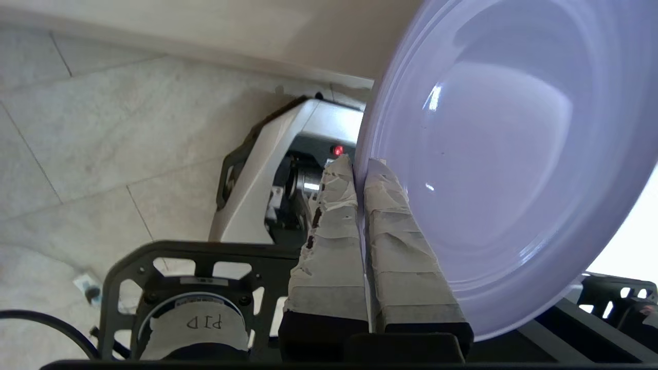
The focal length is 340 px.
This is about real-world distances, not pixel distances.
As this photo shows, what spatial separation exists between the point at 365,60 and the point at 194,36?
0.341 ft

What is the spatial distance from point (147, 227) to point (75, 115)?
380 mm

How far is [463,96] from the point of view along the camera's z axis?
169 millimetres

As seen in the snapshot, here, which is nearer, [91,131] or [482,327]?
[482,327]

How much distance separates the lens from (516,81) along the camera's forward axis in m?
0.176

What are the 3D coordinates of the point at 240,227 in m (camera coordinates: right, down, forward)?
(-0.251, 0.108, 0.937)

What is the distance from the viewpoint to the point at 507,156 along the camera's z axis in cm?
19.0

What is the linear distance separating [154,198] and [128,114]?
0.863 ft

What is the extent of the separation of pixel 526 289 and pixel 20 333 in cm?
143.9

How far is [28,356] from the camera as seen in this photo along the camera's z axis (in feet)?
3.513

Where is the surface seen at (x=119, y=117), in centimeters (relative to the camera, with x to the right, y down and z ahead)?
(-60.0, -20.4, 94.2)

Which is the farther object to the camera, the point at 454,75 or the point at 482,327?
the point at 482,327

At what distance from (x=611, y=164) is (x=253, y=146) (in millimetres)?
783

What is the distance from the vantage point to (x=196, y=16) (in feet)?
0.594

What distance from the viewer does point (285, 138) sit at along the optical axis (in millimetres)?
860

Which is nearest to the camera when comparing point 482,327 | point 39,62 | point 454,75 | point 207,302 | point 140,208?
point 454,75

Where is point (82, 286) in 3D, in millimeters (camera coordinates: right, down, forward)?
(-780, 307, 1036)

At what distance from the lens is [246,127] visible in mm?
1057

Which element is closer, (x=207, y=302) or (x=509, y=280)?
(x=509, y=280)

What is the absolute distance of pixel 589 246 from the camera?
0.656ft

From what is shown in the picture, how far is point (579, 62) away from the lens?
0.579 ft

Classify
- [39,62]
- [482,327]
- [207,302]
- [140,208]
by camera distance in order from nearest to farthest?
[482,327] < [207,302] < [39,62] < [140,208]

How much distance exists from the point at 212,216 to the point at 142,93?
42.6 cm
